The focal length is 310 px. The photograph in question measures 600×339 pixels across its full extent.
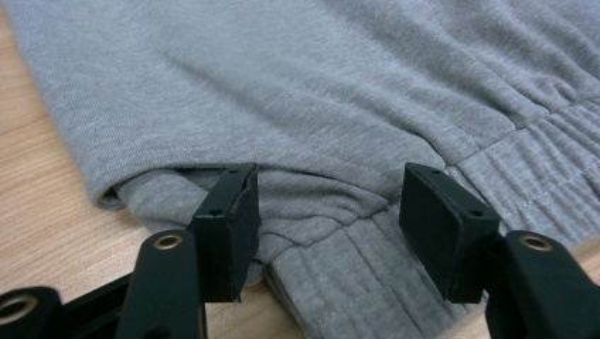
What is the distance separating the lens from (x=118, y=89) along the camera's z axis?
5.03 inches

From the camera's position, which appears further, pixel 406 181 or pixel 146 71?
pixel 146 71

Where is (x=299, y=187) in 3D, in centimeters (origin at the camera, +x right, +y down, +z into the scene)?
(0.0, 0.6, 9.9)

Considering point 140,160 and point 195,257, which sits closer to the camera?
point 195,257

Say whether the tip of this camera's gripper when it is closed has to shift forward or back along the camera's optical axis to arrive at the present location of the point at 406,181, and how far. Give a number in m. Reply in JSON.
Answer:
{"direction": "back", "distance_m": 0.022}

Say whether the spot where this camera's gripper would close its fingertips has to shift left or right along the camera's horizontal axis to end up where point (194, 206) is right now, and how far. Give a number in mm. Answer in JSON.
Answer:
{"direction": "left", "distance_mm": 41}

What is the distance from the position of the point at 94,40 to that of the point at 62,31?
0.051 ft

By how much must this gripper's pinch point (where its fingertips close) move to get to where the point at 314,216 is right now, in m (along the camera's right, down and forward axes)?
(-0.005, 0.007, -0.016)

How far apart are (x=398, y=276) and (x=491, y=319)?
0.025 m

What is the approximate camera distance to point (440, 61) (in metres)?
0.145

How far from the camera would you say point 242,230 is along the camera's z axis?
0.251 ft

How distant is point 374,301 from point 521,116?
0.332ft

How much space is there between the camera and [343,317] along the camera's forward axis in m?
0.081

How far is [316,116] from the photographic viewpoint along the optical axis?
0.389 ft

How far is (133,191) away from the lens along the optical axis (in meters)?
0.095

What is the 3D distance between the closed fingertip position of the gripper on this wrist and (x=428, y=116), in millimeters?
51

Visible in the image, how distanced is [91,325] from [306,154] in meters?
0.073

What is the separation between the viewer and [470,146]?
0.114 m

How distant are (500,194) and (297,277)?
2.90 inches

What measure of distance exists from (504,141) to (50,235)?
0.569 feet

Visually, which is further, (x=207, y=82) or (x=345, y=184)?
(x=207, y=82)

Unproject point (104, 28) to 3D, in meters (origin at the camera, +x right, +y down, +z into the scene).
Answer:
(-0.102, -0.074, 0.159)

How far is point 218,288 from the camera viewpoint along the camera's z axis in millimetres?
70

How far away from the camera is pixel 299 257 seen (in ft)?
0.292

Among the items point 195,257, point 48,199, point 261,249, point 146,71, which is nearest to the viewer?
point 195,257

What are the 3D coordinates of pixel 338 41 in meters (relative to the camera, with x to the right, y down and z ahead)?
(0.020, -0.068, 0.162)

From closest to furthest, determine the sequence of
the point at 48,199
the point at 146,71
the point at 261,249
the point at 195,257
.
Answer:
the point at 195,257 < the point at 261,249 < the point at 48,199 < the point at 146,71
